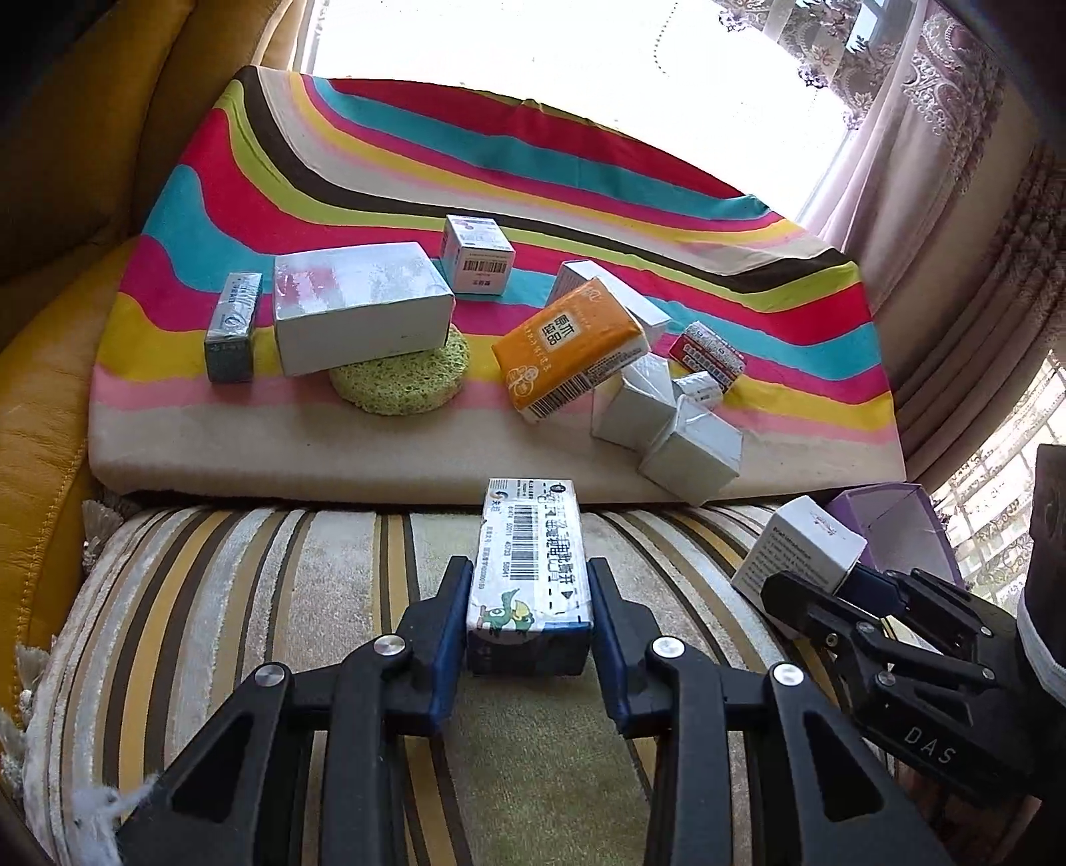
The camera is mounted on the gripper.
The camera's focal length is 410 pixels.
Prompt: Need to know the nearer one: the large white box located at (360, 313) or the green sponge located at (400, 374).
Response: The large white box is nearer.

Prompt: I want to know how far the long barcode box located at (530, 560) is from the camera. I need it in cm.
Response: Approximately 10.9 centimetres.

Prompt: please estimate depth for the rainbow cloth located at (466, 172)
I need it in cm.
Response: I'd say 46.7 centimetres.

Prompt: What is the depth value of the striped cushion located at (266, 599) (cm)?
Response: About 10.5 centimetres.

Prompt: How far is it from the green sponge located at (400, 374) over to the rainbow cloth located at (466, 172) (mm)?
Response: About 454 millimetres apart.

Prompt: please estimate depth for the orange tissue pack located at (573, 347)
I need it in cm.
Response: That's 19.2 centimetres.

